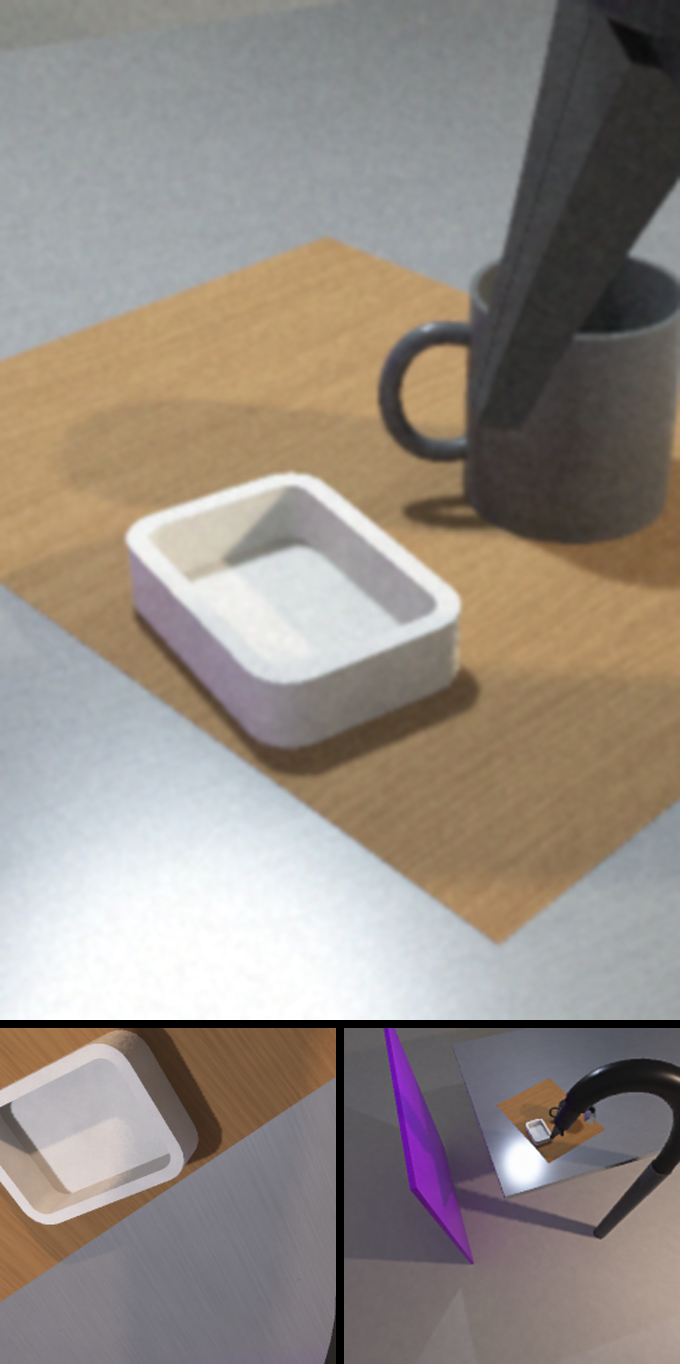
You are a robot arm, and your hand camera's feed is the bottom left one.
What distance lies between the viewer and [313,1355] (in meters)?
0.403

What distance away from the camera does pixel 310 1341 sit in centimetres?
39.7

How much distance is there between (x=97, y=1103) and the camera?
13.81 inches

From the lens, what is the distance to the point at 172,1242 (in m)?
0.391

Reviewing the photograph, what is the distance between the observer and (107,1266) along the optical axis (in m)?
0.422

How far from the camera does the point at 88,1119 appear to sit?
35.9 centimetres
